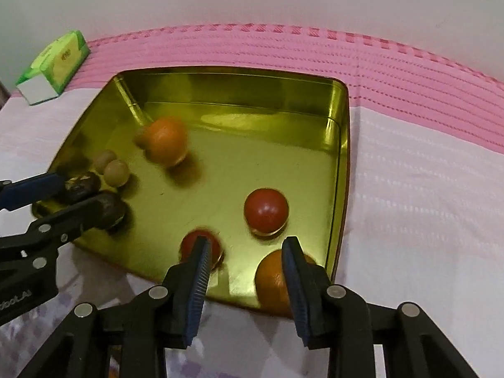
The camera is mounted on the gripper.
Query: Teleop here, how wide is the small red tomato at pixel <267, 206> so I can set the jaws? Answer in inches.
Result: 1.2 in
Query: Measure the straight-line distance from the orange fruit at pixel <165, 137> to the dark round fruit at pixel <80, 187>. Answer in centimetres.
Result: 8.6 cm
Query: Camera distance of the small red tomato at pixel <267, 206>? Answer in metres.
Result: 0.164 m
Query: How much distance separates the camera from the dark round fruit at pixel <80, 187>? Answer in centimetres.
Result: 18.3 cm
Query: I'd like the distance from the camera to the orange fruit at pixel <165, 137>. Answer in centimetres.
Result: 19.4 cm
